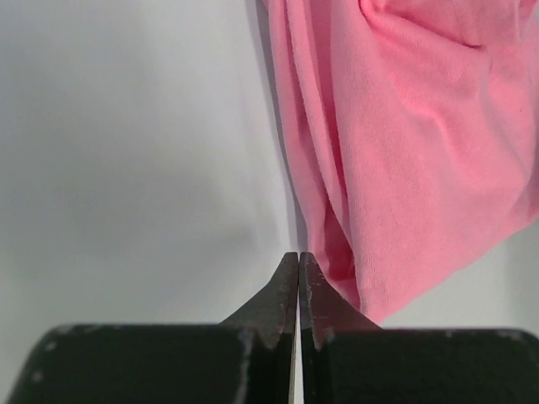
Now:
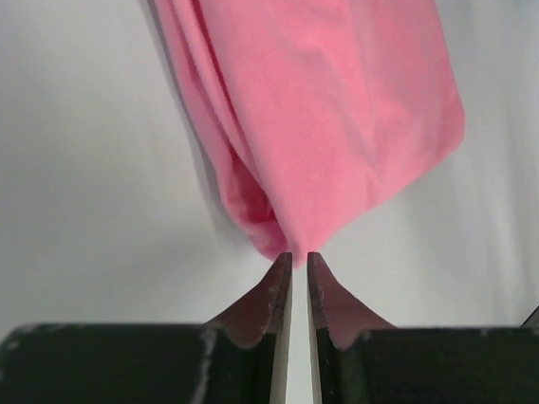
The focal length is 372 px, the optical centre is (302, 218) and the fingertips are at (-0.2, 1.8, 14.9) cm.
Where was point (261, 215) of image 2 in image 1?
[342, 273]
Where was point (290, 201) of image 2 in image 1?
[375, 265]
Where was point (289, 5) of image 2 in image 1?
[412, 75]
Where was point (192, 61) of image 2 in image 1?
[304, 119]
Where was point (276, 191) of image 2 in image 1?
[363, 253]
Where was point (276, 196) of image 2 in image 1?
[362, 258]
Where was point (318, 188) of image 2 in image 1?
[405, 256]
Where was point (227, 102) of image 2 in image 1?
[335, 160]
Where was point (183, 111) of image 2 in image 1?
[285, 170]
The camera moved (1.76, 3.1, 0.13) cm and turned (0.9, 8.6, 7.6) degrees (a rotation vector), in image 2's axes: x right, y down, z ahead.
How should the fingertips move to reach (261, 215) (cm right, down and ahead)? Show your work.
Same point in image 1: (342, 273)
Lens distortion: small
With the camera's turn undone = (342, 273) rotated by (-0.9, -8.6, -7.6) degrees = (293, 277)
Parallax in y = 277 - 215 = 62 px
Pixels from centre = 277 - 218 = 59 px
Depth = (focal length × move down - pixels from centre × move ahead) / parallax = (372 × 3.1 - 59 × 0.13) / 62 = (1153.2 - 7.67) / 62 = 1145.53 / 62 = 18.5 cm
Right of the camera = (x - centre x) × depth / focal length = (261 - 302) × 18.5 / 372 = -2.0 cm
Down from the camera = (y - centre y) × depth / focal length = (215 - 218) × 18.5 / 372 = -0.1 cm
From the fingertips = (right, down, depth) - fingertips = (-2.0, -0.1, 18.5) - (-0.2, 1.8, 14.9) = (-1.8, -1.9, 3.6) cm
Between the fingers? no
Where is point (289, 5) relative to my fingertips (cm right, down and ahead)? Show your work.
Same point in image 1: (412, 75)
Lens distortion: small
With the camera's turn undone = (412, 75) rotated by (-0.9, -8.6, -7.6) degrees = (335, 76)
Parallax in y = 76 - 5 = 71 px
Pixels from centre = 76 - 218 = -142 px
Depth = (focal length × move down - pixels from centre × move ahead) / parallax = (372 × 3.1 - (-142) × 0.13) / 71 = (1153.2 - (-18.46)) / 71 = 1171.66 / 71 = 16.5 cm
Right of the camera ≈ -0.6 cm
Down from the camera ≈ -9.6 cm
From the fingertips = (right, down, depth) - fingertips = (-0.6, -9.6, 16.5) - (-0.2, 1.8, 14.9) = (-0.4, -11.4, 1.6) cm
Between the fingers? no
